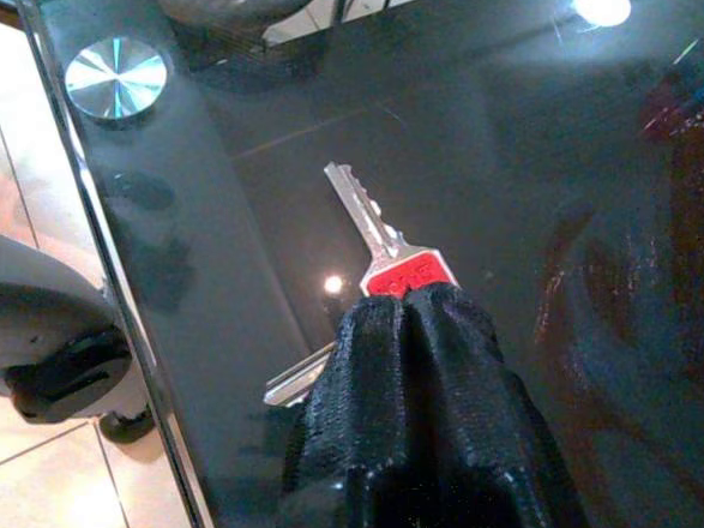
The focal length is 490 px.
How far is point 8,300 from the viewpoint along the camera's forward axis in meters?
0.311

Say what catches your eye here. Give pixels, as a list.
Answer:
- red-headed keys [381,247]

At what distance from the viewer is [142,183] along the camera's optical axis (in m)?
0.146

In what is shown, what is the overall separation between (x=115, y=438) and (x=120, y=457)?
0.100ft

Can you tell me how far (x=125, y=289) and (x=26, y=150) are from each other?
948 mm

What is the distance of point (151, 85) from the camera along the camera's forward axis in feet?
0.491

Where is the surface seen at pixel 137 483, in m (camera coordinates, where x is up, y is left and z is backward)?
(-0.335, 0.328, -0.752)

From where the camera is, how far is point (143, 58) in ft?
0.491

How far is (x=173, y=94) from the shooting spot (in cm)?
15.5

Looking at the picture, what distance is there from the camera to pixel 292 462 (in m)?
0.065

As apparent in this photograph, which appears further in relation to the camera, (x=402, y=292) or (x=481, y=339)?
(x=402, y=292)

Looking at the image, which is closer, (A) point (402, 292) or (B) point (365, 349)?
(B) point (365, 349)

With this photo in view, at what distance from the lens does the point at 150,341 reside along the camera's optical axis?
5.12 inches

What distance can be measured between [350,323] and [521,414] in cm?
3.3

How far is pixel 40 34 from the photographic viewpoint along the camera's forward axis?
0.503 ft

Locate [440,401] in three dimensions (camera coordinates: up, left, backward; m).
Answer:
(-0.018, -0.012, -0.065)

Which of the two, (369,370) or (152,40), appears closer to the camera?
(369,370)

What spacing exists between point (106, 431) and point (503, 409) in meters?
0.855
